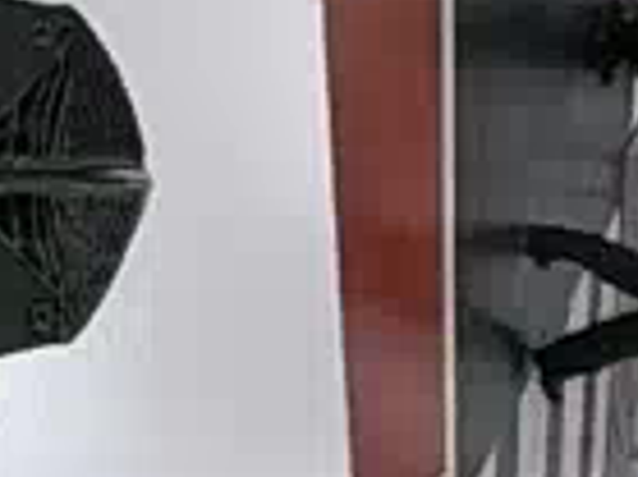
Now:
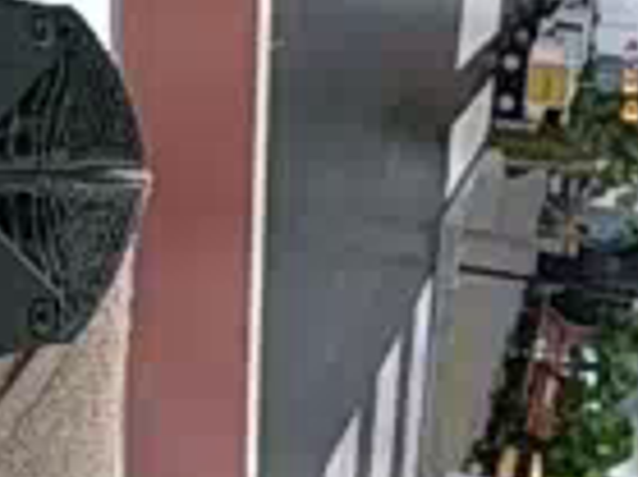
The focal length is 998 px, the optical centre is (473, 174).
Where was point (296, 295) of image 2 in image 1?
[486, 227]
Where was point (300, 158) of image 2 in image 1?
[486, 90]
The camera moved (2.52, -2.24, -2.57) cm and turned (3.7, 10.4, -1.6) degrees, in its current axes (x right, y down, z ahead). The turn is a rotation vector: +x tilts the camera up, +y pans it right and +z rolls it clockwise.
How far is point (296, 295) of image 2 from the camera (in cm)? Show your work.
Match in image 1: (486, 227)
Lens distortion: small
With the camera's turn undone = (486, 227) rotated by (-3.7, -10.4, 1.6) degrees = (300, 291)
Shift in x = 300 - 296 = 4 px, too small to triangulate
Depth ≈ 384.6 cm
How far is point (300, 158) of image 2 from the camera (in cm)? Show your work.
Match in image 1: (486, 90)
Lens distortion: small
With the camera's turn undone = (486, 90) rotated by (-3.7, -10.4, 1.6) degrees = (305, 152)
Shift in y = 152 - 158 = -6 px, too small to triangulate
Depth ≈ 367.2 cm
